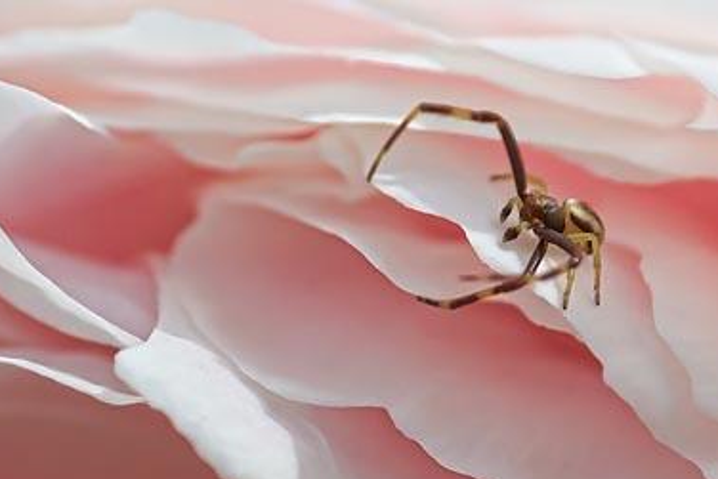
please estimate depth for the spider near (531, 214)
Its depth is about 10.8 centimeters.

